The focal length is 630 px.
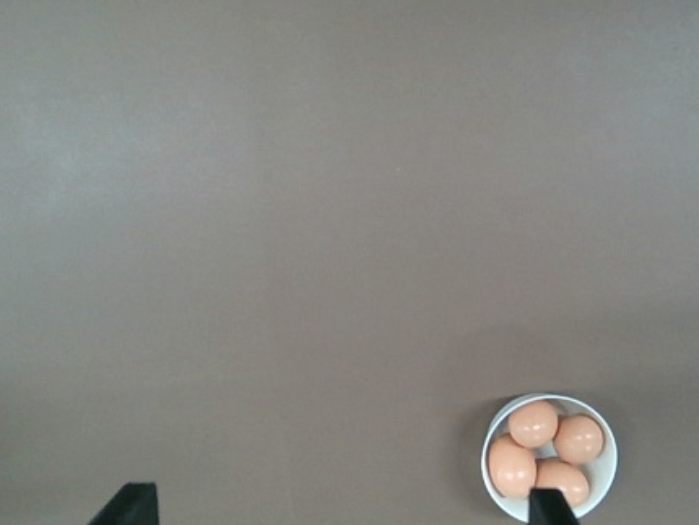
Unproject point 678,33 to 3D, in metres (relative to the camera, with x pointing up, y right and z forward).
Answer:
(0.203, 0.292, 0.539)

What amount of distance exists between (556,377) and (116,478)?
16.88 inches

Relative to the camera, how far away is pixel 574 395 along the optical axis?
575mm

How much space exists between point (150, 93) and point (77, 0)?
0.331ft

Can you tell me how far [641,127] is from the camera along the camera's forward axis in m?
0.549

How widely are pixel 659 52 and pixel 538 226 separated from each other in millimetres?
186

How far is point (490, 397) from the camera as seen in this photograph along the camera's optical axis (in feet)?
1.905

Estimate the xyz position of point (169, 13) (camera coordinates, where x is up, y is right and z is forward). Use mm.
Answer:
(218, -157, 565)

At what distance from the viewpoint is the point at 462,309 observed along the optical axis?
574 mm

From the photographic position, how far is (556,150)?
556 mm

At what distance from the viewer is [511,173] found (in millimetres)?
560

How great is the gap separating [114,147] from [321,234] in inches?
7.90

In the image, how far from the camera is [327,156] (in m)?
0.568

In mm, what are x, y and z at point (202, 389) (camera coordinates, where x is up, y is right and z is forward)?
(-119, -137, 596)

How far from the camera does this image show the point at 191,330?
0.591 meters

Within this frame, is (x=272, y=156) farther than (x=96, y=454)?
No

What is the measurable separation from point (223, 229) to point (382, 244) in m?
0.145

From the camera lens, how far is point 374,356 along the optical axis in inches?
22.97

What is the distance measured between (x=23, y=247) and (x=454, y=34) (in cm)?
43.4
